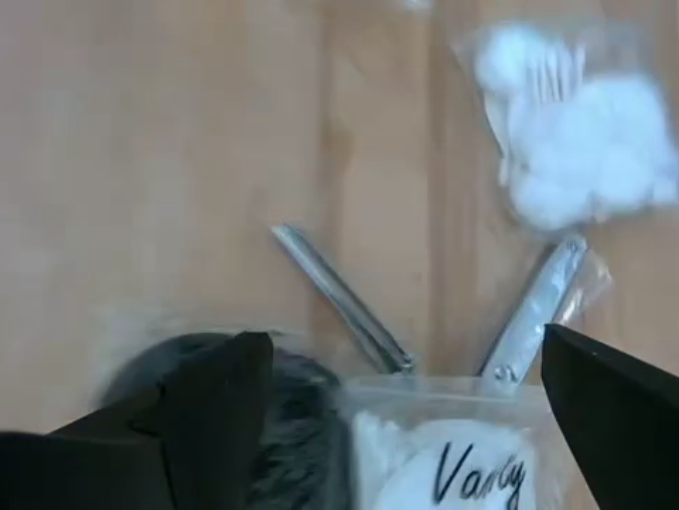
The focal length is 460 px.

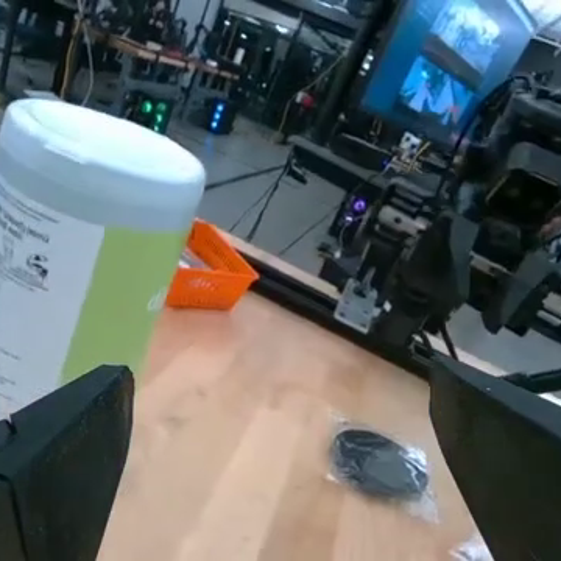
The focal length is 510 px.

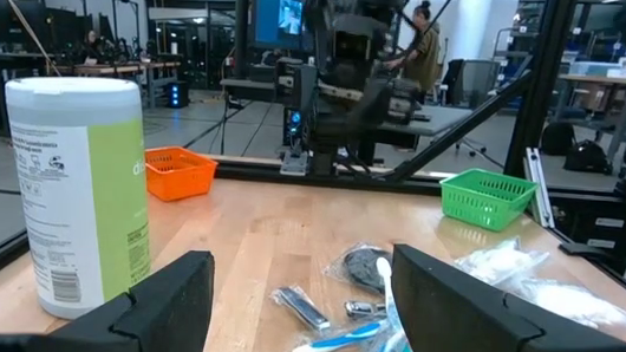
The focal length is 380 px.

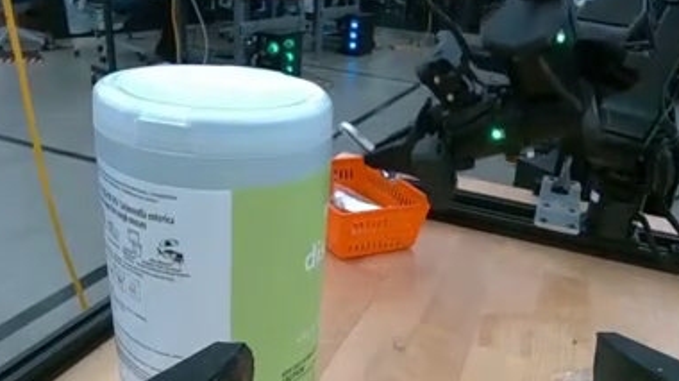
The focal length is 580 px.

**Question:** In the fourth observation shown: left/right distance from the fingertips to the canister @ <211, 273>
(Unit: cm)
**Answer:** 7.7 centimetres left.

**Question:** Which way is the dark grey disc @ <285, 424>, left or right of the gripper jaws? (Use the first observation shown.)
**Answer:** Left.

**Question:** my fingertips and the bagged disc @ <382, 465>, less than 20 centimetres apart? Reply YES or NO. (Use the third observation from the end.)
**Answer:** NO.

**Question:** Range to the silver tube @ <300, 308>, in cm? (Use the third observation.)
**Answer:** 38.2 centimetres.

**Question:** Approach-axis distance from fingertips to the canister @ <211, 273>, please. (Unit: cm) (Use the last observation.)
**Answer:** 13.4 centimetres.

